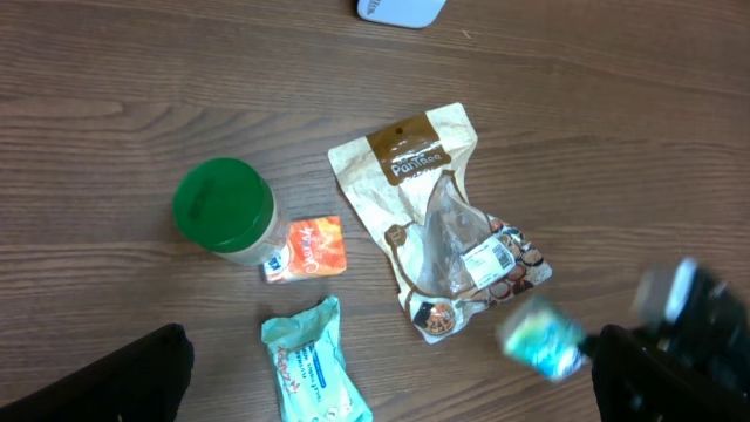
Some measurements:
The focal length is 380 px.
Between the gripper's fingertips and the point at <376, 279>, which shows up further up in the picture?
the point at <376, 279>
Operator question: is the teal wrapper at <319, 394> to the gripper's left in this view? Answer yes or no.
yes
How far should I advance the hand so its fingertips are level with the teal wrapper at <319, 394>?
about 15.8 cm
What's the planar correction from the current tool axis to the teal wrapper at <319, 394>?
left by 5.0 cm, then down by 21.9 cm
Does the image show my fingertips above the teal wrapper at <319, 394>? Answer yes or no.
yes
